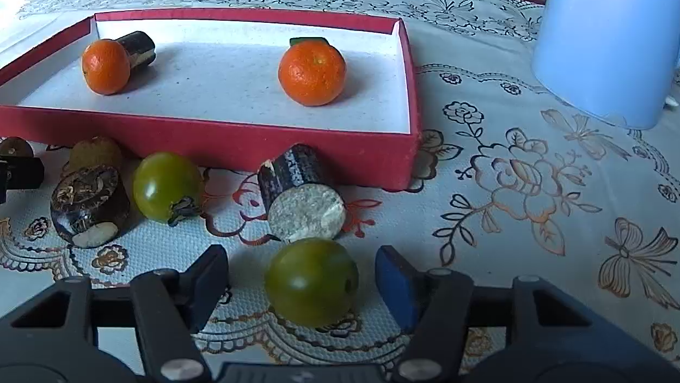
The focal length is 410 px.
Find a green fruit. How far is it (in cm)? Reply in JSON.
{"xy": [311, 280], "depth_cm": 13.3}
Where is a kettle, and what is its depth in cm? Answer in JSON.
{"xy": [613, 39], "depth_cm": 24.8}
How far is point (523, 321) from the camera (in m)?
0.065
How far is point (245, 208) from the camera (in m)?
0.198
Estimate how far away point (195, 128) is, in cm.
19.9
